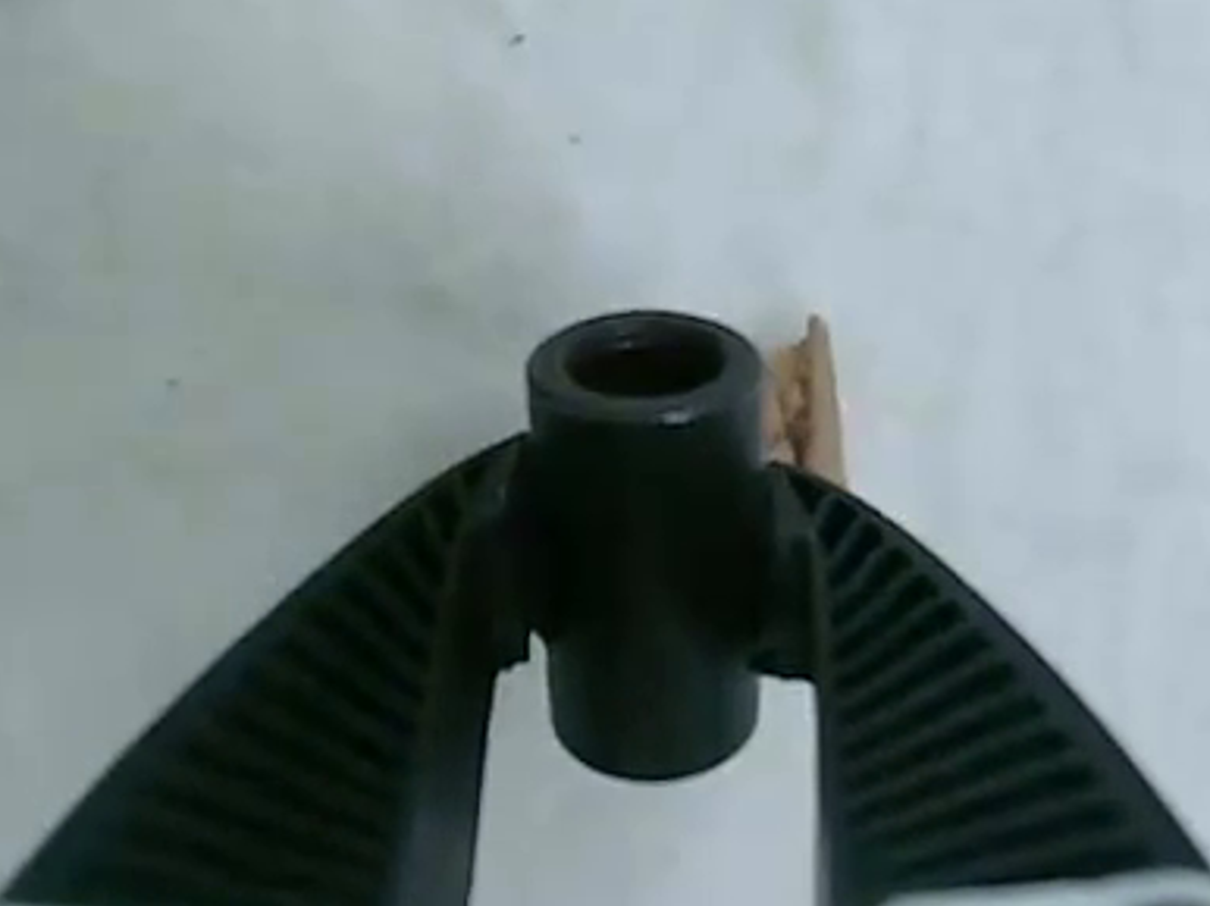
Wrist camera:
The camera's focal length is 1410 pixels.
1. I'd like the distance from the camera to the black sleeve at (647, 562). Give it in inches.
I'd say 4.5 inches.
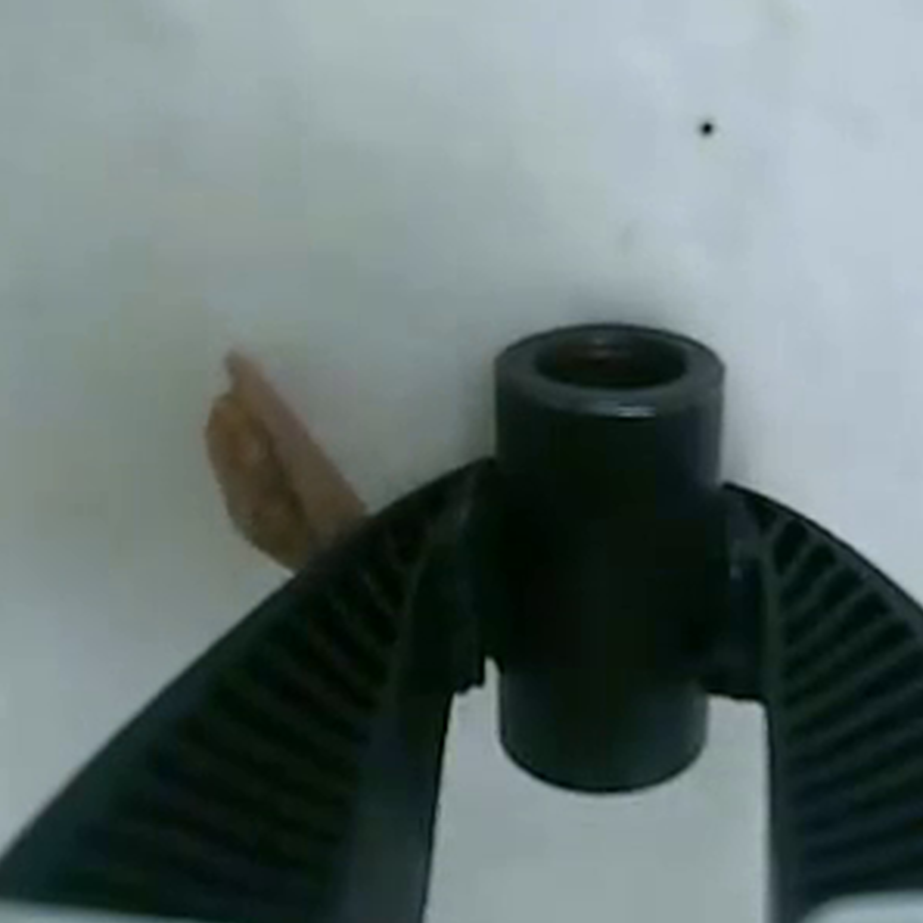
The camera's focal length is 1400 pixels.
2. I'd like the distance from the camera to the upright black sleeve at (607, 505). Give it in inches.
I'd say 4.2 inches.
